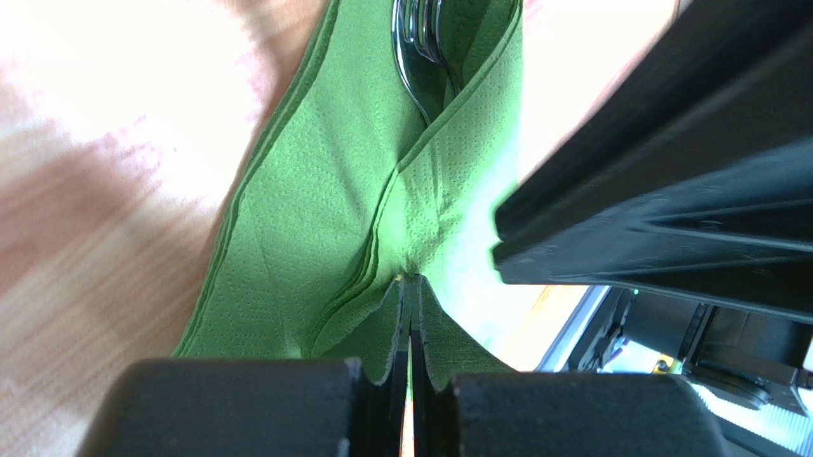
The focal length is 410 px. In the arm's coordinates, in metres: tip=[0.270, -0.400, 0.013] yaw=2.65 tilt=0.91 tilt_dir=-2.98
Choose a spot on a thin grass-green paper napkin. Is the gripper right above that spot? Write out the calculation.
Thin grass-green paper napkin: pixel (371, 191)
Going straight down, the gripper lands at: (410, 284)
Gap right in the image ~ -0.017 m
Gap up in the image ~ 0.038 m
Image right, in the arm's axes = (cos(yaw), sin(yaw)) = (cos(2.65), sin(2.65)) = (-0.882, 0.472)
Image up, in the arm's axes = (-sin(yaw), cos(yaw)) = (-0.472, -0.882)
Move = gap right * image right + gap up * image up = -0.017 * (-0.882, 0.472) + 0.038 * (-0.472, -0.882) = (-0.003, -0.042) m
New position = tip + move = (0.270, -0.400) + (-0.003, -0.042) = (0.267, -0.442) m
Distance to move = sqrt((-0.003)**2 + (-0.042)**2) = 0.042 m
Lined up (within 0.02 m)? 0.042 >= 0.02, so no
